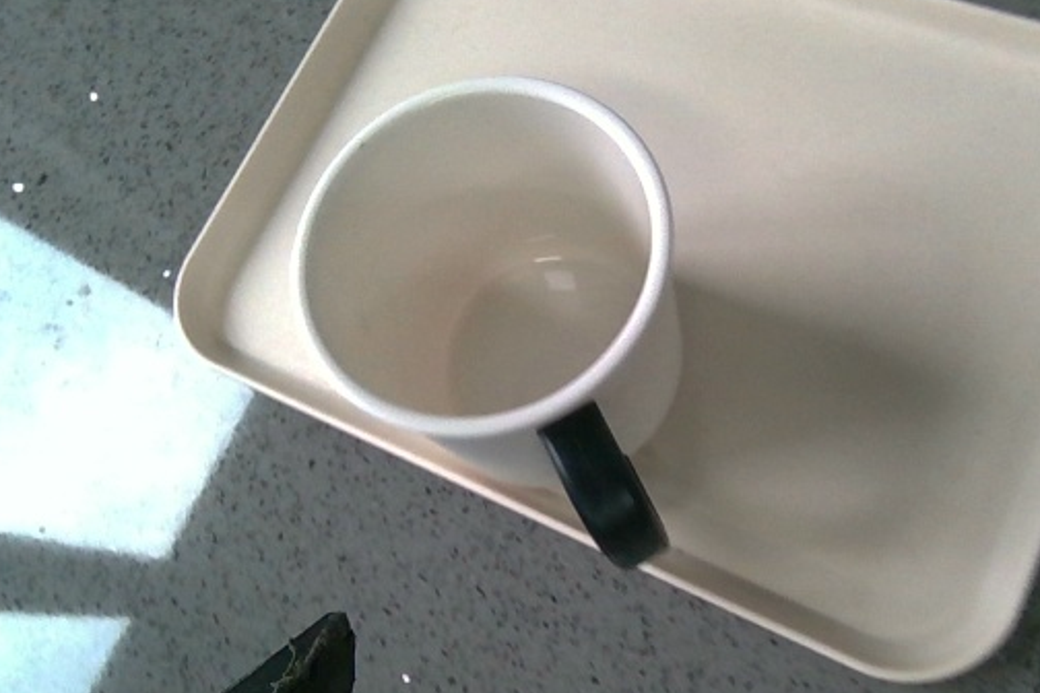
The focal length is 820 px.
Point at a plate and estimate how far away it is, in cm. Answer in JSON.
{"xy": [937, 262], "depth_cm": 27.2}
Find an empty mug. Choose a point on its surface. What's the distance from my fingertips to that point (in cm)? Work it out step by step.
Where the fingertips would meet: at (692, 641), depth ≈ 10.0 cm
Empty mug: at (488, 262), depth ≈ 27.8 cm
Ahead = object depth - fingertip depth = 27.8 - 10.0 = 17.8 cm
Right of the fingertips ≈ -5.5 cm
Down from the fingertips ≈ -8.8 cm
Straight-line distance = sqrt(ahead^2 + right^2 + down^2) = sqrt(17.8^2 + (-5.5)^2 + (-8.8)^2) = 20.6 cm
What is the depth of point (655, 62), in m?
0.31
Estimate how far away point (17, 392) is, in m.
0.31
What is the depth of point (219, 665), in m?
0.28
